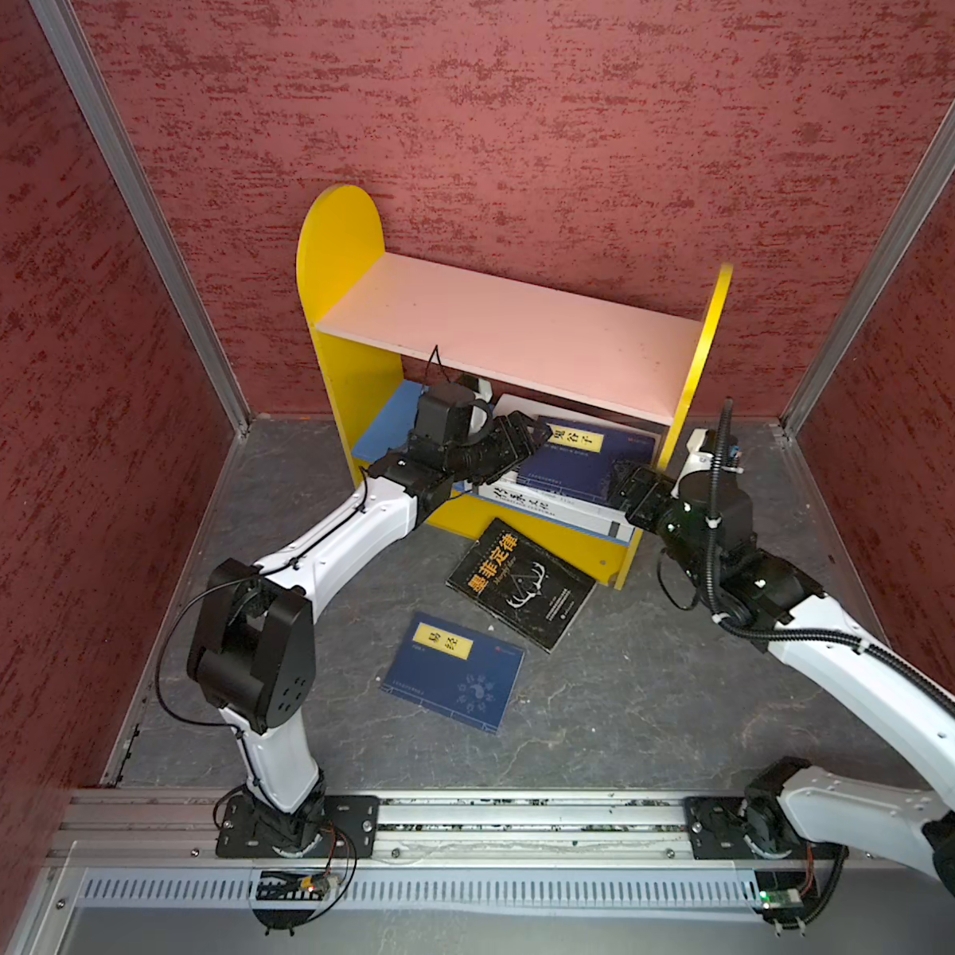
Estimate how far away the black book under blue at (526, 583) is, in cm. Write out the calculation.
Physical size ≈ 22.0 cm
Opposite edges: (472, 546), (580, 620)
Size in the image = √((580 − 472)² + (620 − 546)²) = 131 px
Focal length ≈ 580 px
Distance = focal length × physical size ÷ size in the image = 580 × 22.0 ÷ 131 = 97.4 cm
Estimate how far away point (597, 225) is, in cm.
94.7
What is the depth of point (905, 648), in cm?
94.9
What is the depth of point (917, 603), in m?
0.919
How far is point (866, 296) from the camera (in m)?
1.038
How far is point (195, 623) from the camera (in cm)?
93.9
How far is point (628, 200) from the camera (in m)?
0.912
